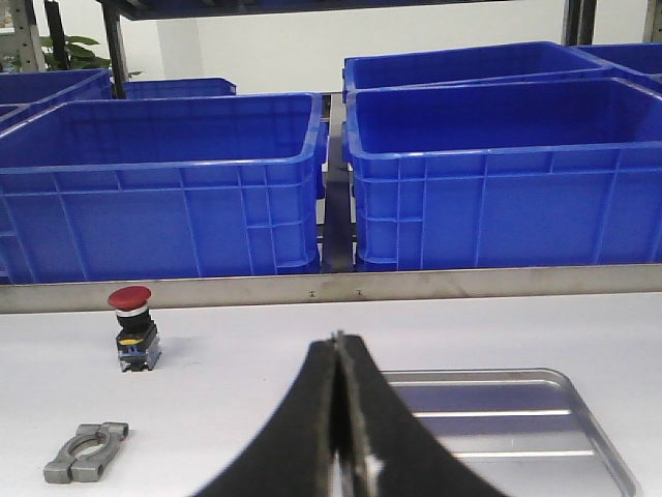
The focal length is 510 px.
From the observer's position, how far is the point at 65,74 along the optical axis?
111.3cm

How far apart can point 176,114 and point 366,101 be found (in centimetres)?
30.6

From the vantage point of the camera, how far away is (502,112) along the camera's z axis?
2.638 feet

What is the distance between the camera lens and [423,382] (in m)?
0.446

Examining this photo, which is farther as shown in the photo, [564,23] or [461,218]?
[564,23]

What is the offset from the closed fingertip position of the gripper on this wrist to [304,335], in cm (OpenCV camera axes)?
(-2.8, 7.3, 42.1)

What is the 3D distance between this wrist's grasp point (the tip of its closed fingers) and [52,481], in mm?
348

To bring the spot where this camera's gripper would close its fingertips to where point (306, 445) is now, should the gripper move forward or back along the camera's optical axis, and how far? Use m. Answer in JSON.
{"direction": "back", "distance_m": 0.044}

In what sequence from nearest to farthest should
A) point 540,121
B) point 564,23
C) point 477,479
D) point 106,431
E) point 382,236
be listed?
point 477,479 < point 106,431 < point 382,236 < point 540,121 < point 564,23

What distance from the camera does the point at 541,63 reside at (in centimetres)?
104.6

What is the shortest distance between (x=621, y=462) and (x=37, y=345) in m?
0.548

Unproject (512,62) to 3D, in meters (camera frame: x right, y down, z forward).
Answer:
(0.382, -0.360, 1.063)

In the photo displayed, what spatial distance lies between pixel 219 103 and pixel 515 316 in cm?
54.6

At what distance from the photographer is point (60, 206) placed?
574mm

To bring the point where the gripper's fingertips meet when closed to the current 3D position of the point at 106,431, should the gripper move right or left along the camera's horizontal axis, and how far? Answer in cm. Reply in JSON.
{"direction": "left", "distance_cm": 17.5}

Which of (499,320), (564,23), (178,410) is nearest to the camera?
(178,410)

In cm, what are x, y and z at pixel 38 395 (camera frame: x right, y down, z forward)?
(-26.2, 14.3, 46.6)

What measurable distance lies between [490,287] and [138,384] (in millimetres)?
392

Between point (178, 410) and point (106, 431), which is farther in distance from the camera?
point (178, 410)

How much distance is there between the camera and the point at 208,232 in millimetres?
586

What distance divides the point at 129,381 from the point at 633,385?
44.6 cm

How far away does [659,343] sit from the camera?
0.491 meters

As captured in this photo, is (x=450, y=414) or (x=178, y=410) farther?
(x=178, y=410)

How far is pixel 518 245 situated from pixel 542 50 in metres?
0.642

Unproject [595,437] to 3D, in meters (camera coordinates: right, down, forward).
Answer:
(0.193, 0.145, 0.371)

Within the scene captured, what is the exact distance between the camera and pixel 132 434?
0.411m

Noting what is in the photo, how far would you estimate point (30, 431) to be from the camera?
1.377ft
